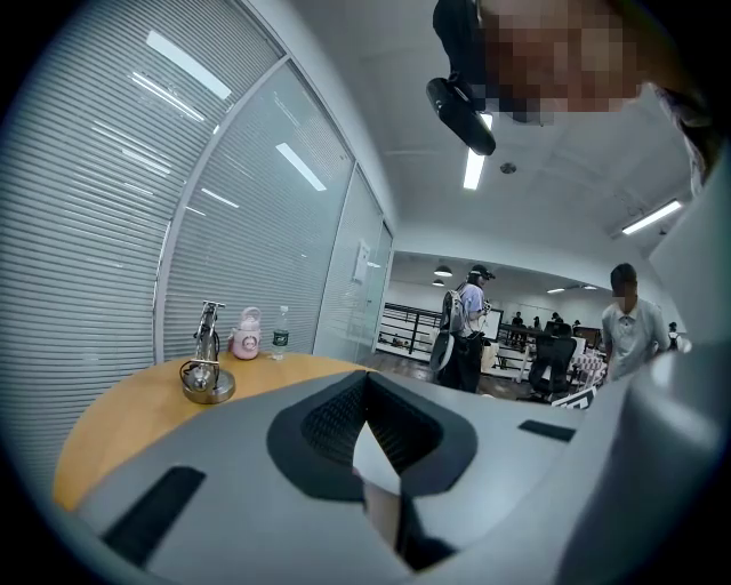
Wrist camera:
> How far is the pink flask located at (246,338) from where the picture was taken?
Depth: 0.56 meters.
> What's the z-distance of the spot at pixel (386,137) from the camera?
That's 2.04 meters.
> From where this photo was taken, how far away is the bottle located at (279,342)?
Its depth is about 0.66 meters.
